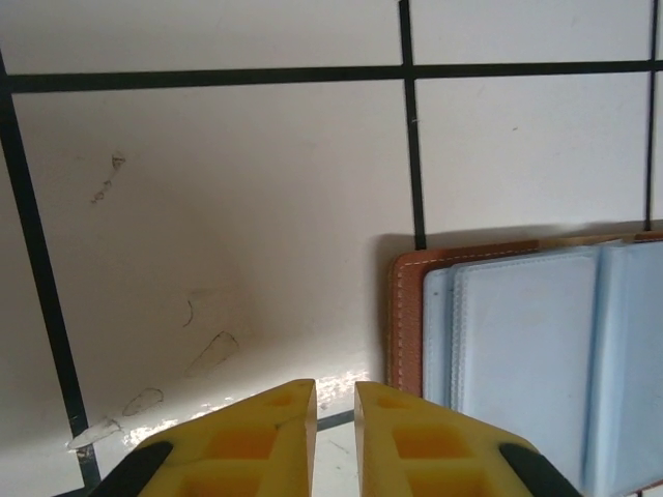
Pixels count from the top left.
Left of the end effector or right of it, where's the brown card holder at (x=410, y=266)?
right
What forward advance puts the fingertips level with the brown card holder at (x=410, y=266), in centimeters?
approx. 3.5 centimeters
